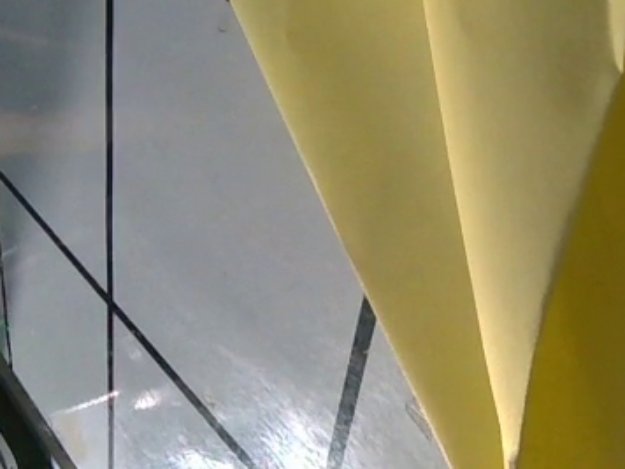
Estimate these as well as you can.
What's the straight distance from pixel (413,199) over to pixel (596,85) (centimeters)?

About 3.6 centimeters.

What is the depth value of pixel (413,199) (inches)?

I'd estimate 4.1 inches.

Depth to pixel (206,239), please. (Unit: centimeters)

Maybe 15.8 centimeters.

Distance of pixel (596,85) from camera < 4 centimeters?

Nope.

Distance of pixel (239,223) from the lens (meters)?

Close to 0.146 meters.

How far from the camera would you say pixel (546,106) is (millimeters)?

About 78 millimeters from the camera.

